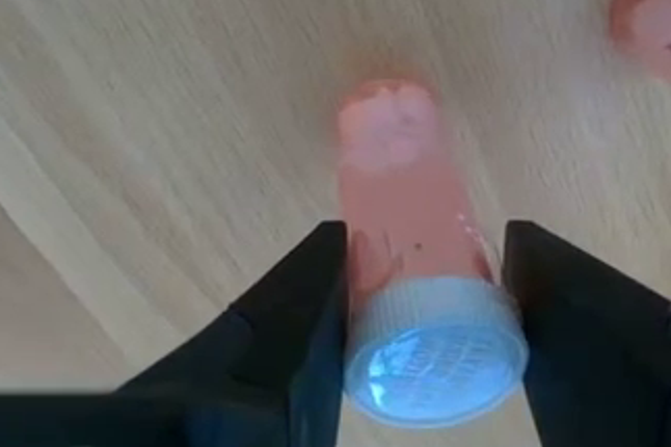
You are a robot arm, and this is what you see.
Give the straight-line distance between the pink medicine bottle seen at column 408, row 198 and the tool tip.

The gap is 0.011 m.

